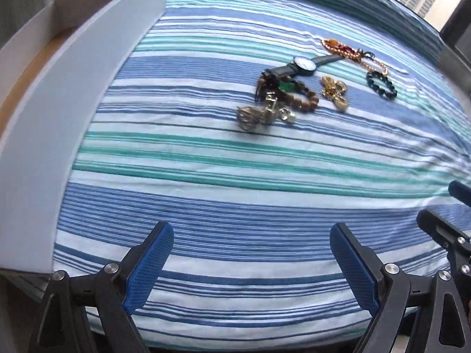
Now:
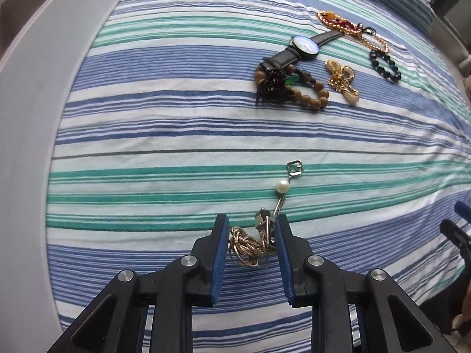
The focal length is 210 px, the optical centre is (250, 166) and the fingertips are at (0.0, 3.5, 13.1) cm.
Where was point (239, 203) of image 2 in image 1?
[231, 168]
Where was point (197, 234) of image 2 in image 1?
[192, 185]
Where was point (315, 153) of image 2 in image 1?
[301, 142]
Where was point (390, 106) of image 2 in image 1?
[381, 117]
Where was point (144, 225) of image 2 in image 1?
[153, 174]
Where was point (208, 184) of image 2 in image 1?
[209, 151]
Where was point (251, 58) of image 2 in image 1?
[257, 70]
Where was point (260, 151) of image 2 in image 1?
[255, 134]
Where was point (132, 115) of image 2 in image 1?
[161, 99]
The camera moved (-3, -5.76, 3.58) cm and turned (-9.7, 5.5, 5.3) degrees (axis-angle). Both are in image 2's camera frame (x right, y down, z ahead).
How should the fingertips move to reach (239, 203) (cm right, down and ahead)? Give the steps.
Same point in image 1: (231, 168)
Lens distortion: small
Without the rotation = (231, 168) rotated by (9.7, -5.5, -5.3) degrees = (209, 135)
Disparity in y = 135 - 203 = -68 px
Pixels from centre = 135 - 166 = -31 px
Depth = (focal length × move down - pixels from centre × move ahead) / disparity = (210 × (-5.76) - (-31) × 3.58) / (-68) = (-1209.6 - (-110.98)) / (-68) = -1098.62 / (-68) = 16.2 cm
Right of the camera = (x - centre x) × depth / focal length = (239 - 250) × 16.2 / 210 = -0.8 cm
Down from the camera = (y - centre y) × depth / focal length = (203 - 166) × 16.2 / 210 = 2.9 cm
Offset = (right, down, depth) - fingertips = (-0.8, 2.9, 16.2) - (0.0, 3.5, 13.1) = (-0.8, -0.6, 3.1) cm
Would the fingertips close on that exact spot? no
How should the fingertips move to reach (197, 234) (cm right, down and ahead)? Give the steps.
Same point in image 1: (192, 185)
Lens distortion: small
Without the rotation = (192, 185) rotated by (9.7, -5.5, -5.3) degrees = (170, 156)
Disparity in y = 156 - 234 = -78 px
Pixels from centre = 156 - 166 = -10 px
Depth = (focal length × move down - pixels from centre × move ahead) / disparity = (210 × (-5.76) - (-10) × 3.58) / (-78) = (-1209.6 - (-35.8)) / (-78) = -1173.8 / (-78) = 15.0 cm
Right of the camera ≈ -4.1 cm
Down from the camera ≈ 5.2 cm
Offset = (right, down, depth) - fingertips = (-4.1, 5.2, 15.0) - (0.0, 3.5, 13.1) = (-4.1, 1.7, 1.9) cm
Would the fingertips close on that exact spot? no
